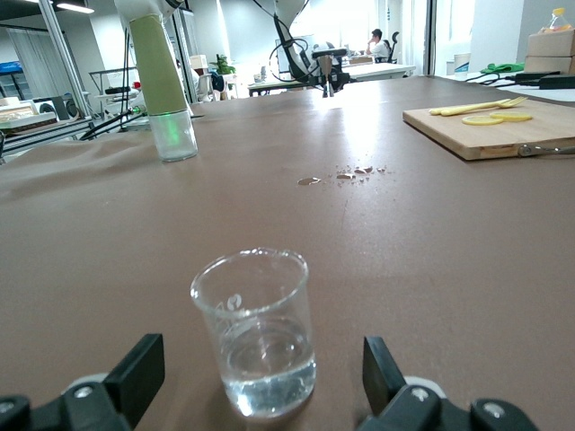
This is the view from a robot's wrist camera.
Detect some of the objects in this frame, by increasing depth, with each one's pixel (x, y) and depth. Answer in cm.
- wooden cutting board: [551, 125]; 47.5 cm
- yellow lemon slice: [507, 116]; 53.2 cm
- yellow lemon slice: [472, 120]; 53.9 cm
- yellow fork: [508, 103]; 63.2 cm
- cardboard box: [557, 44]; 101.3 cm
- cardboard box: [536, 65]; 113.2 cm
- clear bottle: [558, 22]; 119.8 cm

